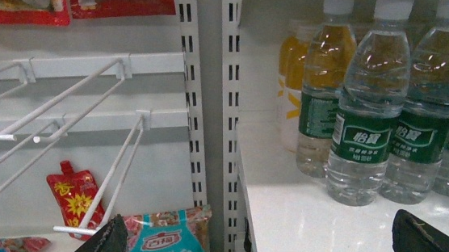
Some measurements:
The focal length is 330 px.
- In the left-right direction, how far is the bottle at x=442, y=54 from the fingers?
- right 20.5cm
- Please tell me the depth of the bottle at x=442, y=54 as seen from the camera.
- 31.9cm
